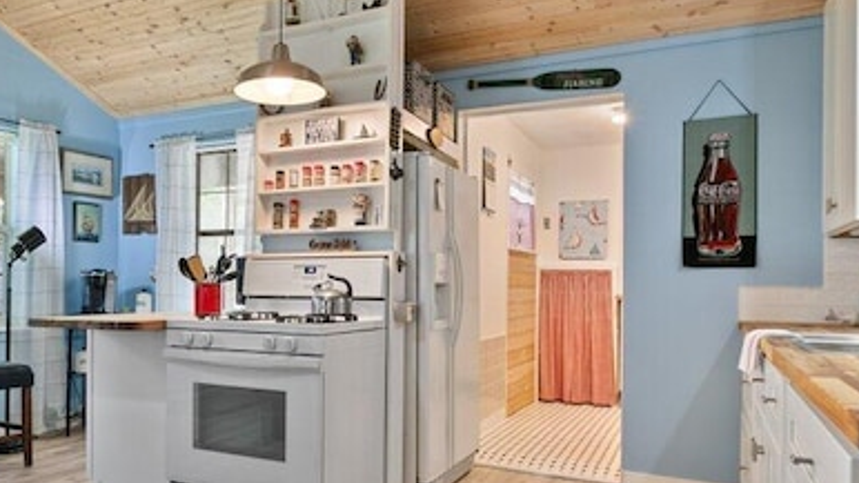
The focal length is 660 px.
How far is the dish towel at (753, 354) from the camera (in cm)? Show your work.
Endpoints: (786, 329), (743, 379)
Real size ≈ 21.9 cm
Size in pixels = √((786 - 743)² + (379 - 329)²) = 66 px
Distance = focal length × real size / size in pixels = 660 × 21.9 / 66 = 219.0 cm
